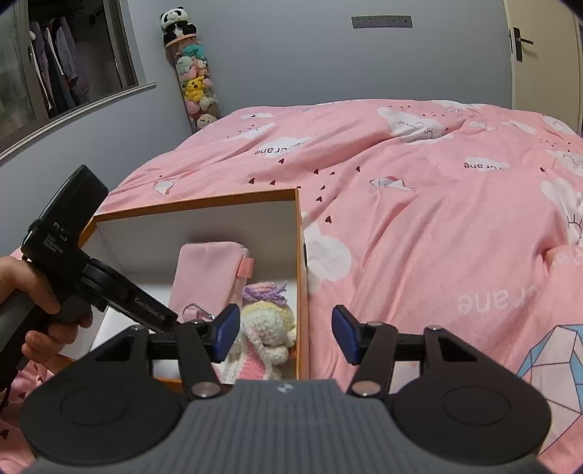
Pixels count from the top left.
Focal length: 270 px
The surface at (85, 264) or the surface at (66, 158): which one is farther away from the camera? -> That would be the surface at (66, 158).
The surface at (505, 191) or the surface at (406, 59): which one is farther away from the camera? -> That would be the surface at (406, 59).
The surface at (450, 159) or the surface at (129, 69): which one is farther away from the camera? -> That would be the surface at (129, 69).
